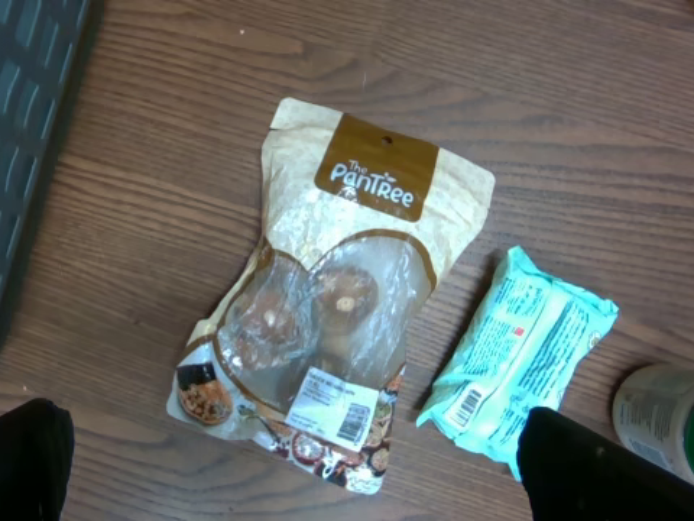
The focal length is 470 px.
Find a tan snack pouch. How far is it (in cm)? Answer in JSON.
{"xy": [291, 369], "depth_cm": 28.4}
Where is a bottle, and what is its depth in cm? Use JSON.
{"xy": [683, 407], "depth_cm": 25.6}
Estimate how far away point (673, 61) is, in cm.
32.3
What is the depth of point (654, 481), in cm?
6.4
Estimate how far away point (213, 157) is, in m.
0.323
